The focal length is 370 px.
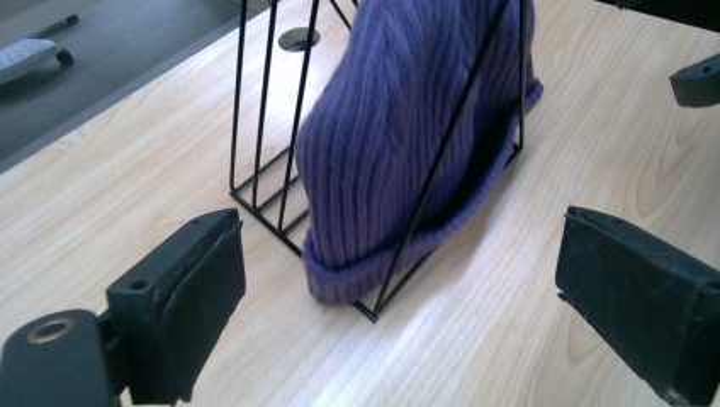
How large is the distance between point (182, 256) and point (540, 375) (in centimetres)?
22.1

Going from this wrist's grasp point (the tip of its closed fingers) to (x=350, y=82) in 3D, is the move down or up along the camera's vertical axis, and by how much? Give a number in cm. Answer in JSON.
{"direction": "up", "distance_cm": 5.4}

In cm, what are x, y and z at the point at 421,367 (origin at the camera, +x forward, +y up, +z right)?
(22.3, -9.9, 3.7)

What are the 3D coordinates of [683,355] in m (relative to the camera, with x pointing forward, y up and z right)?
(0.063, -0.026, 0.056)

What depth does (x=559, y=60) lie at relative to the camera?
0.370 metres

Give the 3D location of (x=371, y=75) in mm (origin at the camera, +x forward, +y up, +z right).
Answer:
(136, 47, 4)

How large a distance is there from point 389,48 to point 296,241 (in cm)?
17.6

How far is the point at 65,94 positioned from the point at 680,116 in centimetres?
172.1

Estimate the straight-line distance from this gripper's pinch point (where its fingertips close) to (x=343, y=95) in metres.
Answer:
0.058

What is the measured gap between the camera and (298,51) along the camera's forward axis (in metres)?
0.424

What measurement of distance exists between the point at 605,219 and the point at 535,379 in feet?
0.560

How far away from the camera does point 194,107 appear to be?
0.372m

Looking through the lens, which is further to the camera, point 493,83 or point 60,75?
point 60,75

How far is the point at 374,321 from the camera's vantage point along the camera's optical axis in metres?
0.239

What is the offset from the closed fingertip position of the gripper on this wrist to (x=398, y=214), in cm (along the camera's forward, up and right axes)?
(8.5, 0.2, 1.1)

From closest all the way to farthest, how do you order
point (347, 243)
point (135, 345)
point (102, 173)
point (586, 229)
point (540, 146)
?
point (135, 345), point (586, 229), point (347, 243), point (540, 146), point (102, 173)

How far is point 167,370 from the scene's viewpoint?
6.4cm

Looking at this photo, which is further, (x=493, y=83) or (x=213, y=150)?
(x=213, y=150)

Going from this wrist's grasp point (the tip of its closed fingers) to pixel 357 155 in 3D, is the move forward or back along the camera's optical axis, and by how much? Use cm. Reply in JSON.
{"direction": "forward", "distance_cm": 3.3}

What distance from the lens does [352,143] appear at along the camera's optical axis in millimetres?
144

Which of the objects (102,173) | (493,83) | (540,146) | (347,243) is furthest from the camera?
(102,173)

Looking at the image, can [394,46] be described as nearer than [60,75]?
Yes

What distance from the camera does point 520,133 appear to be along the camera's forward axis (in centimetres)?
28.7

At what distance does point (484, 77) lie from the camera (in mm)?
212

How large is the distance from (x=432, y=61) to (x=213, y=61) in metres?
0.343

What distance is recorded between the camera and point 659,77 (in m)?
0.346

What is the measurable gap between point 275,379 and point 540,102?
1.044ft
